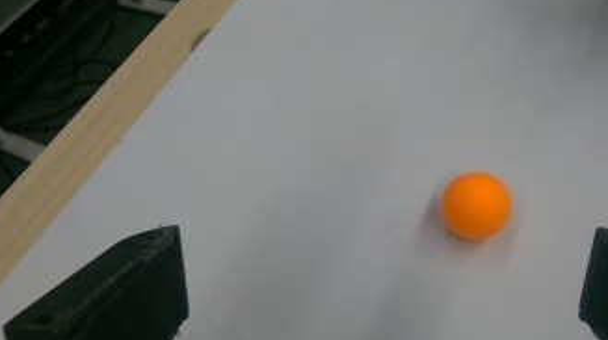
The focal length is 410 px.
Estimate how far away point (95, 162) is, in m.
0.362
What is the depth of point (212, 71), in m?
0.368
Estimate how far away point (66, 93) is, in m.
1.466
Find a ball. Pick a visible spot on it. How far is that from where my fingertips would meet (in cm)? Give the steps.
Where the fingertips would meet: at (382, 240), depth ≈ 11.4 cm
Ball: at (476, 205), depth ≈ 22.7 cm
Forward = object depth − fingertip depth = 22.7 − 11.4 = 11.3 cm
Right of the fingertips ≈ 6.3 cm
Down from the fingertips ≈ -1.2 cm
Straight-line distance = √(forward² + right² + down²) = √(11.3² + 6.3² + (-1.2)²) = 13.0 cm
